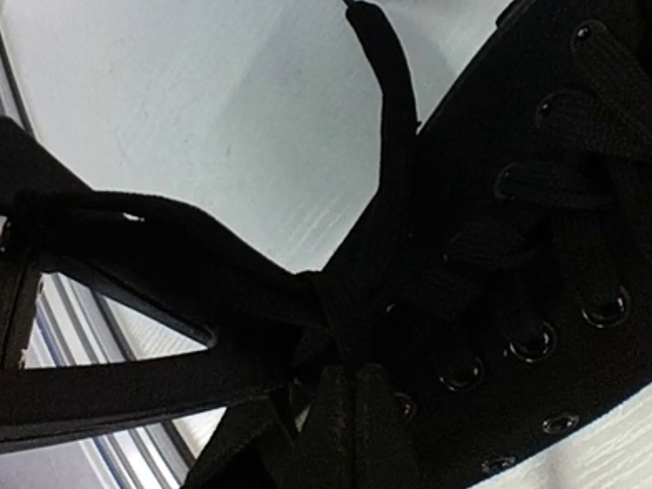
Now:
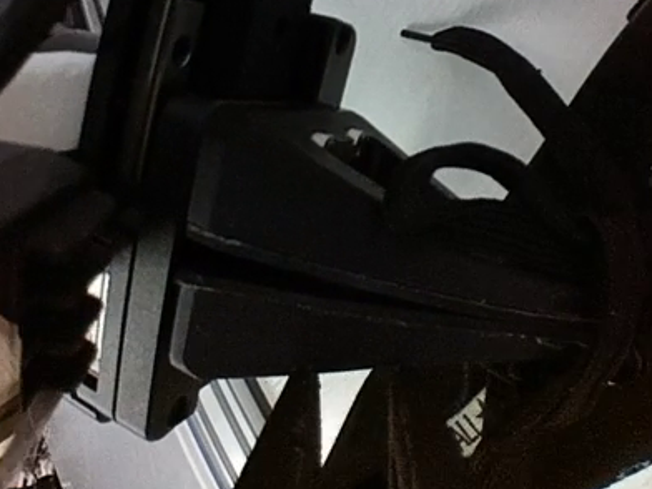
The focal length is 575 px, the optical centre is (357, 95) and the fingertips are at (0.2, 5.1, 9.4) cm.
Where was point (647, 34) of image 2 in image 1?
[514, 38]
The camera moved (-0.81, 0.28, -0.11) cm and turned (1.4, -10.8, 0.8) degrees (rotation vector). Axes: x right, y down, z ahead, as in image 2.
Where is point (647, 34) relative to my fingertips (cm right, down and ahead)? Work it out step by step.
Same point in image 1: (514, 38)
Lens distortion: too large to triangulate
Depth ≈ 11.7 cm
Right of the camera ≈ 6.5 cm
Down from the camera ≈ -1.4 cm
From the fingertips = (right, down, depth) − fingertips = (6.5, -1.4, 11.7) − (0.2, 5.1, 9.4) = (6.3, -6.5, 2.3) cm
Would closing now pinch that exact spot? no
